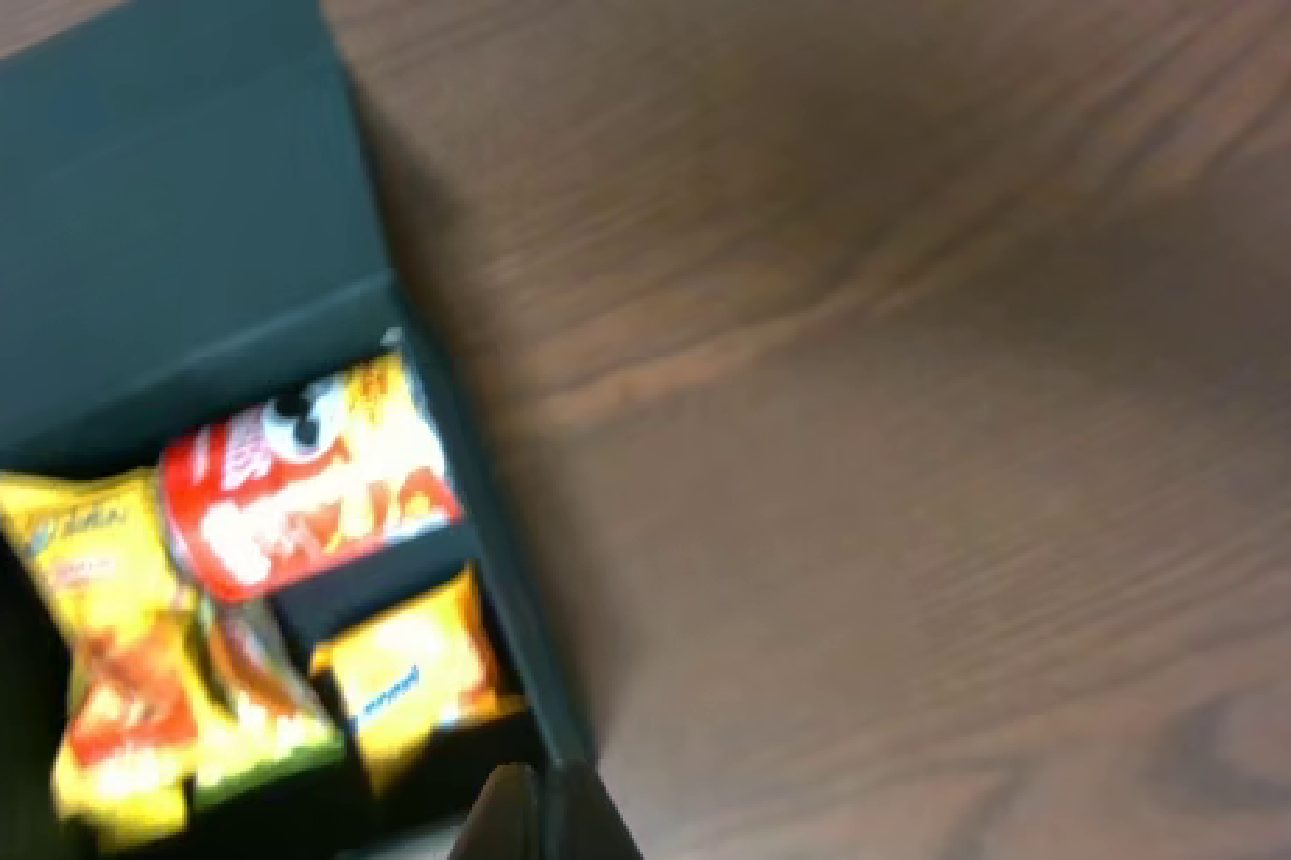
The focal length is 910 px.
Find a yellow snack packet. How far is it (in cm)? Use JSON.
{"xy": [412, 665], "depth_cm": 33.5}
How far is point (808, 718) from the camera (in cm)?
33.9
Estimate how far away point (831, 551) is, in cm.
35.0
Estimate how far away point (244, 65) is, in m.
0.430
